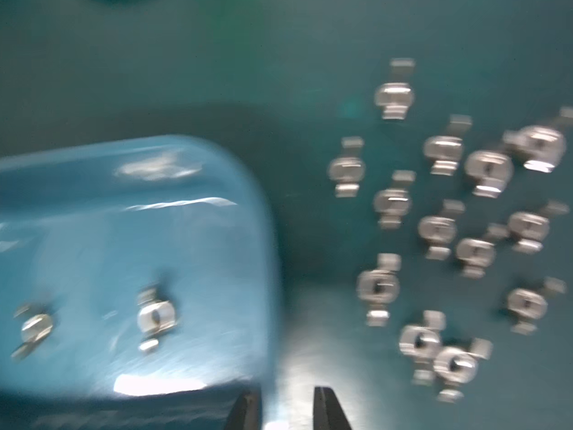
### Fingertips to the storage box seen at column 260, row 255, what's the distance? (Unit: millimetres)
The fingertips are 119 mm from the storage box seen at column 260, row 255.

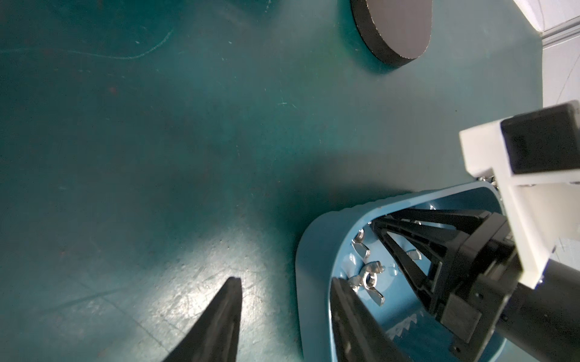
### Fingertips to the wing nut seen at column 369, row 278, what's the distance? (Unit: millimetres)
The fingertips are 145 mm from the wing nut seen at column 369, row 278.

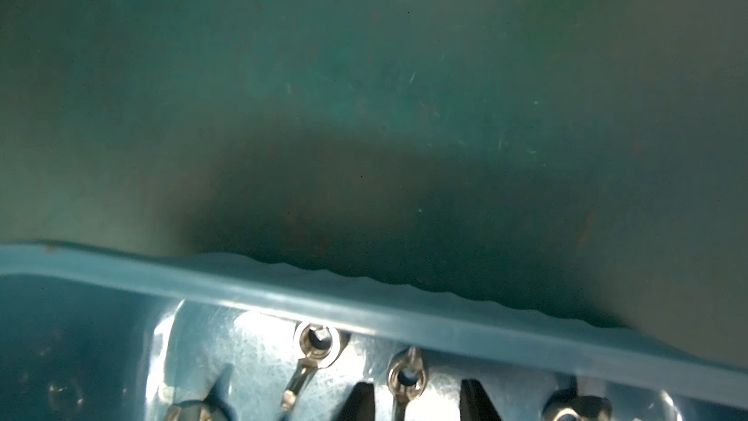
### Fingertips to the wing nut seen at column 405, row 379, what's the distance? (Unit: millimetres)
The fingertips are 30 mm from the wing nut seen at column 405, row 379.

